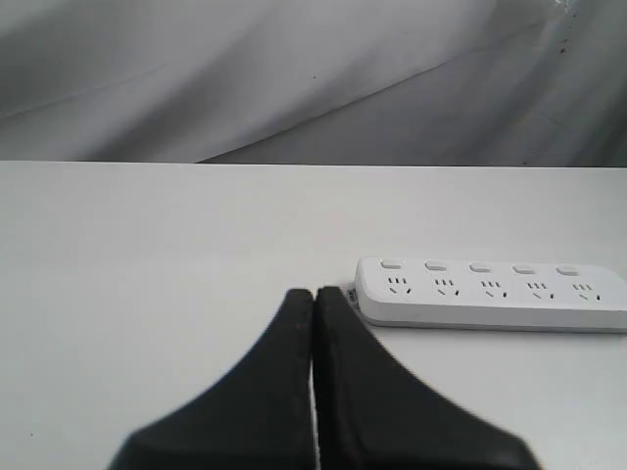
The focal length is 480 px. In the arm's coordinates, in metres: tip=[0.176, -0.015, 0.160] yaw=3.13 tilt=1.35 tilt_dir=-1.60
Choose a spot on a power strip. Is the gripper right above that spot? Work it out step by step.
Power strip: at (491, 291)
Spot straight below the gripper: below the picture
Offset right in the picture: about 0.158 m
Offset up in the picture: about 0.217 m
Picture right, in the arm's axes = (cos(yaw), sin(yaw)) = (cos(3.13), sin(3.13)) = (-1.000, 0.012)
Picture up, in the arm's axes = (-sin(yaw), cos(yaw)) = (-0.012, -1.000)
Move = offset right * picture right + offset up * picture up = 0.158 * (-1.000, 0.012) + 0.217 * (-0.012, -1.000) = (-0.161, -0.215) m
New position = tip + move = (0.176, -0.015) + (-0.161, -0.215) = (0.015, -0.230) m
Length of the move = sqrt((-0.161)^2 + (-0.215)^2) = 0.269 m
Lined up (within 0.02 m)? 0.269 >= 0.02, so no
